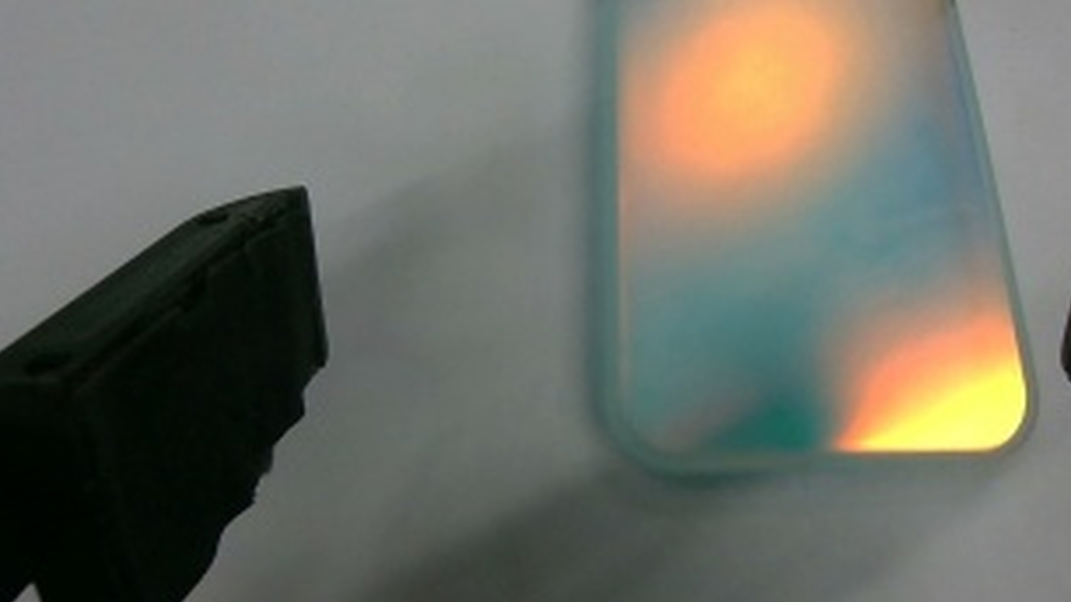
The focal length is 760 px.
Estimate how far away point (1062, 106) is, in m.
0.163
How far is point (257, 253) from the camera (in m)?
0.076
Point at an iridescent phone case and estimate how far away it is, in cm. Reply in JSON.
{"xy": [810, 316], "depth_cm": 14.1}
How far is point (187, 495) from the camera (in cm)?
6.7
